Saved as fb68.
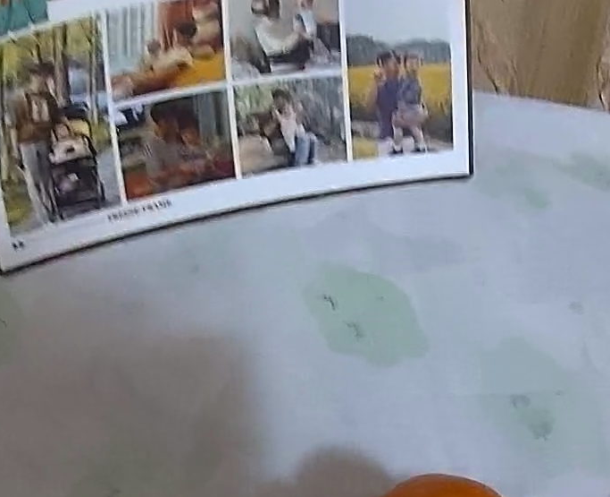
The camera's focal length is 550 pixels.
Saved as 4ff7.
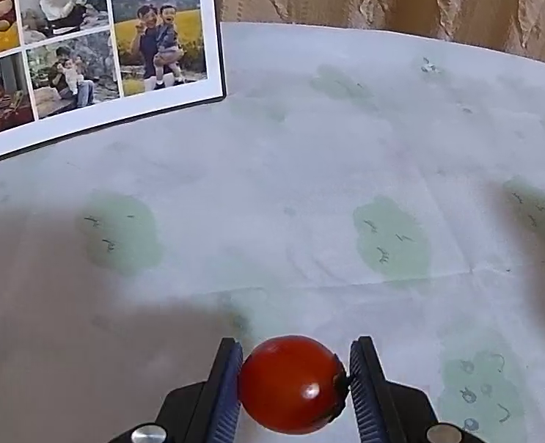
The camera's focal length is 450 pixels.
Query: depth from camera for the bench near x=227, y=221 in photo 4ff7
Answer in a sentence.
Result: The z-distance from the camera to the bench near x=227, y=221 in photo 4ff7 is 25.0 cm.
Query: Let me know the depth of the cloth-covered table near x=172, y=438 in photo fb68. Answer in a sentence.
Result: The cloth-covered table near x=172, y=438 in photo fb68 sits 18.0 cm from the camera.
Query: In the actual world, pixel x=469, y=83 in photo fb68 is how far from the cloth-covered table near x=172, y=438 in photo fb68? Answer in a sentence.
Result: The actual distance between pixel x=469, y=83 in photo fb68 and the cloth-covered table near x=172, y=438 in photo fb68 is close to 27.0 cm.
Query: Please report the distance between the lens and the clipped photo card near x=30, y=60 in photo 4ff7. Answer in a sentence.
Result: From the lens, the clipped photo card near x=30, y=60 in photo 4ff7 is about 26.5 cm away.
